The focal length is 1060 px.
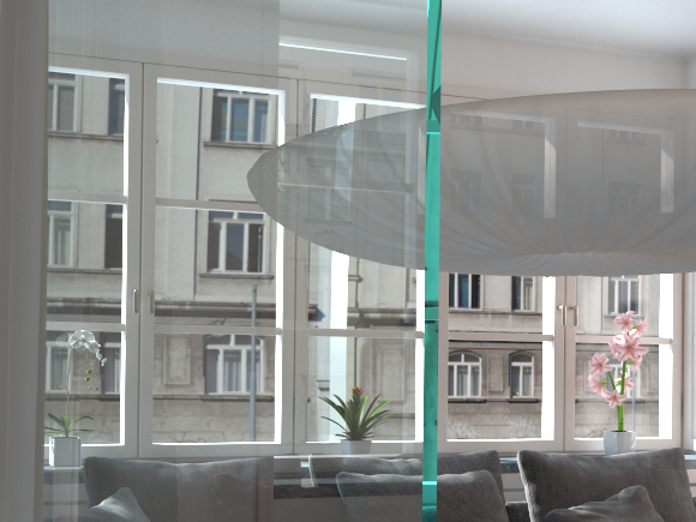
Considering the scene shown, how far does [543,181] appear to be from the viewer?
5.99 feet

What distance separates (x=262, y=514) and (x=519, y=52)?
464 centimetres

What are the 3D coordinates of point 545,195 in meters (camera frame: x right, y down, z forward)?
(0.33, -0.11, 1.86)

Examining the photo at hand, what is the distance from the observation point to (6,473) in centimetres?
151

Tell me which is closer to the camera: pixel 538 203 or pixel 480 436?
pixel 538 203

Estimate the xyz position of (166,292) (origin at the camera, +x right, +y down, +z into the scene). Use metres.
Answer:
(-0.19, 0.03, 1.11)

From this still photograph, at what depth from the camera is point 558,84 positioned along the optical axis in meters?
5.29

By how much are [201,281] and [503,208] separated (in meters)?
1.02

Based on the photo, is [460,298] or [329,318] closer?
[329,318]

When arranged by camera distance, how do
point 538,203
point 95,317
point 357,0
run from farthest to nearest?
point 538,203
point 95,317
point 357,0

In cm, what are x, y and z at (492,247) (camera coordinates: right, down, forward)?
(28, -2, 213)

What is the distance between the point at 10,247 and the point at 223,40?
0.74 metres

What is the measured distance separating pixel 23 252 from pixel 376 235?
1041mm

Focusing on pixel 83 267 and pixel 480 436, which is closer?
pixel 83 267

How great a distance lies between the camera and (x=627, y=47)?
17.7ft

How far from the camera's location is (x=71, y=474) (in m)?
1.64

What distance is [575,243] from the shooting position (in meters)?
2.07

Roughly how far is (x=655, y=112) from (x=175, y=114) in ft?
2.93

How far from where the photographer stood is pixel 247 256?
86 cm

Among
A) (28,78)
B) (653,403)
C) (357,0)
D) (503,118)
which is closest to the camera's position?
(357,0)

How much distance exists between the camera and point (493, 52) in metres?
5.16

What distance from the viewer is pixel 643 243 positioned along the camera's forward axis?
2.07 m

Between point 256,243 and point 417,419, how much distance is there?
304mm
